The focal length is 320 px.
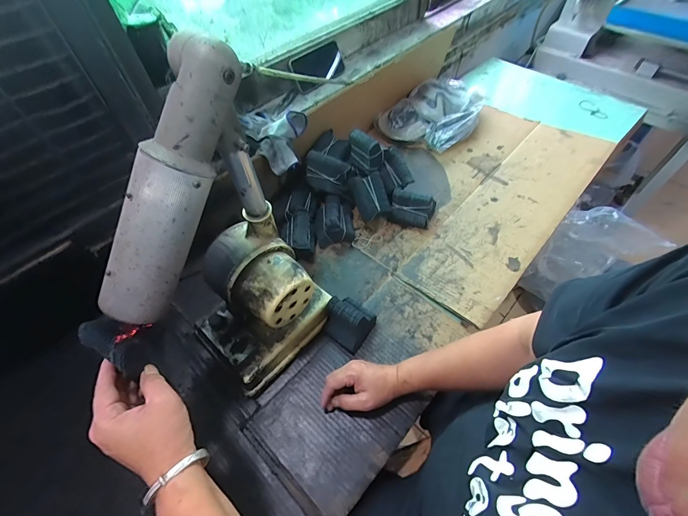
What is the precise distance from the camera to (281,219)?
2.407 feet

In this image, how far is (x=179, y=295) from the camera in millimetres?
660

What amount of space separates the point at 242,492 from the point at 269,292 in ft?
0.958

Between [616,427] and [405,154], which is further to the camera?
[405,154]

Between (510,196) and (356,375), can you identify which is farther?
(510,196)

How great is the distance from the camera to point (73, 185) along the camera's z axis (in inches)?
19.09

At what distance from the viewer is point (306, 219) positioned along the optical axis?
670 mm

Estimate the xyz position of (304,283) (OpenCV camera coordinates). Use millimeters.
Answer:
(-58, 37, 467)

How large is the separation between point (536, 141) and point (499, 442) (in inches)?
33.32

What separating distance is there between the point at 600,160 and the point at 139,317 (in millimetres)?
999

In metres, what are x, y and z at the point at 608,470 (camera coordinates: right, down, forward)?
(0.175, 0.141, 0.214)

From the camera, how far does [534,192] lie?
768mm

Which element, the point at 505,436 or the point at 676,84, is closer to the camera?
the point at 505,436

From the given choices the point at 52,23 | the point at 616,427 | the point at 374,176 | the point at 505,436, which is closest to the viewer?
the point at 616,427

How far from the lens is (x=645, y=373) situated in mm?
217

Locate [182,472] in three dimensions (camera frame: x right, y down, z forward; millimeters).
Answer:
(-141, 187, 282)

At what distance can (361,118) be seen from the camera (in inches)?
35.33

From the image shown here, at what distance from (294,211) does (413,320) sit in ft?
1.072

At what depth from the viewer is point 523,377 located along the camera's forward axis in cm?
30.6

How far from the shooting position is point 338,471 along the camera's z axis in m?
0.481

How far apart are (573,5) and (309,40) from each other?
1.012 m

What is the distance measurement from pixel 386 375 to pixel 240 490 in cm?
26.4

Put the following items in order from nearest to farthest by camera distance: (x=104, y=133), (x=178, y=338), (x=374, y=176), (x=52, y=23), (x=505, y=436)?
(x=505, y=436) < (x=52, y=23) < (x=104, y=133) < (x=178, y=338) < (x=374, y=176)
